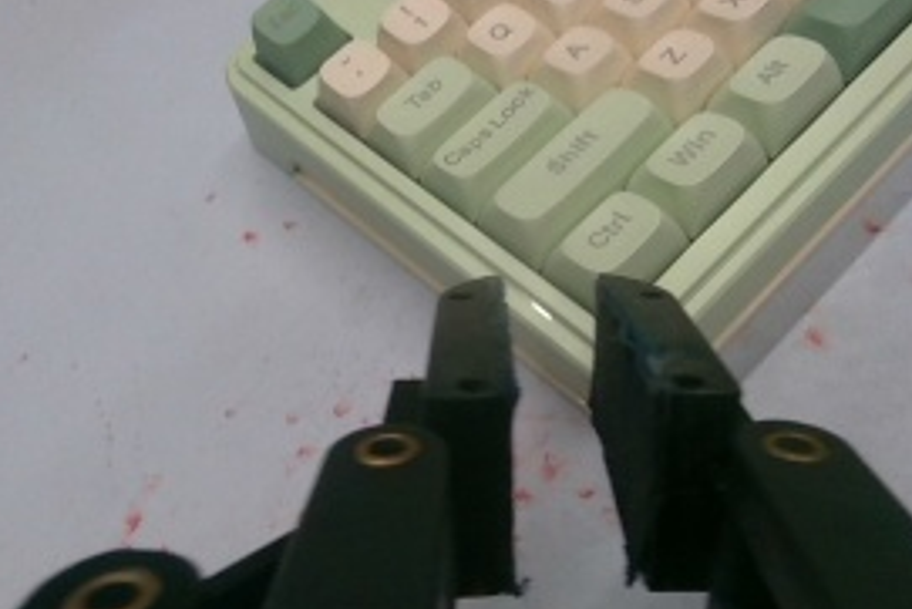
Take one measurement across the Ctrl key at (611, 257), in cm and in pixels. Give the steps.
Actual span ≈ 2.1 cm
Opposite edges: (574, 295), (657, 212)
Span in the image = sqrt((657 - 574)^2 + (295 - 212)^2) = 117 px
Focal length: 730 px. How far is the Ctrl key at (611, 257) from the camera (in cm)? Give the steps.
Depth = focal length * actual span / span in the image = 730 * 2.1 / 117 = 13.1 cm
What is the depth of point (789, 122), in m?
0.139
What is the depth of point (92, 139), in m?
0.237
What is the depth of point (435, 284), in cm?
16.9
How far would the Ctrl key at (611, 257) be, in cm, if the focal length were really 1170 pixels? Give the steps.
Depth = focal length * actual span / span in the image = 1170 * 2.1 / 117 = 21.0 cm
